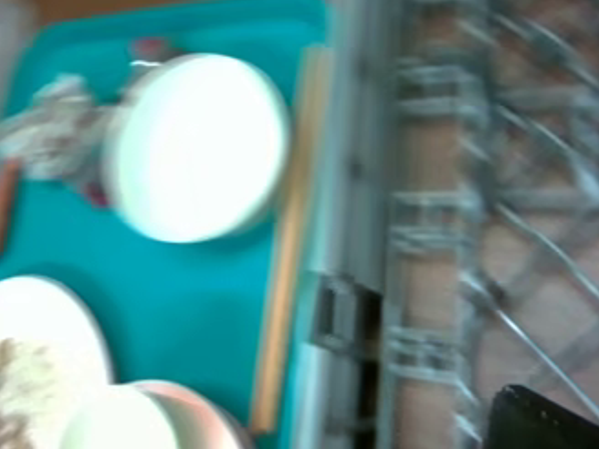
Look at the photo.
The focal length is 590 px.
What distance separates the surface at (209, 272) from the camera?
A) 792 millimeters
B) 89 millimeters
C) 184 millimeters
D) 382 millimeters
D) 382 millimeters
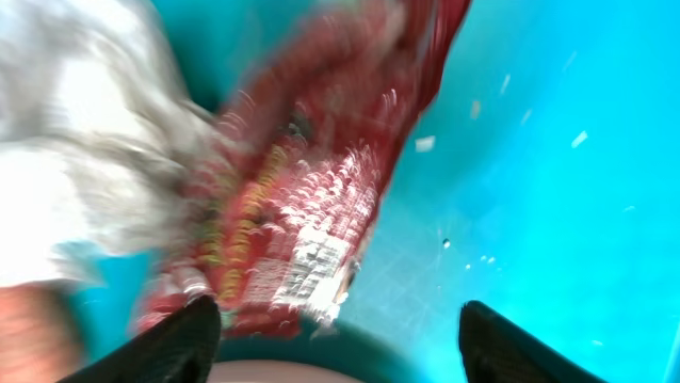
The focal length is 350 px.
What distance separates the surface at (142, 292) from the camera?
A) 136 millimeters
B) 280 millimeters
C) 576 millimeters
A) 136 millimeters
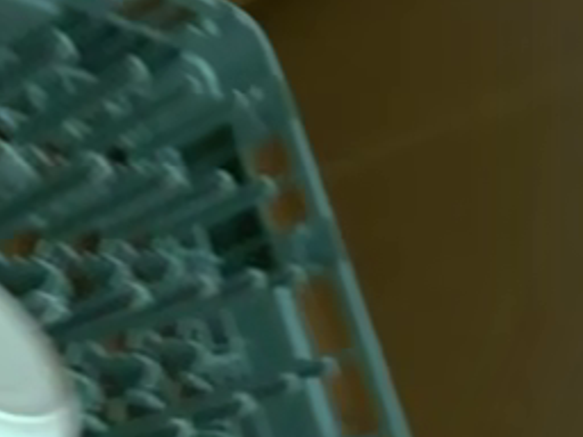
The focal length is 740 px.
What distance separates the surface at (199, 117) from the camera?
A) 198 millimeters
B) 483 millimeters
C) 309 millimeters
B) 483 millimeters
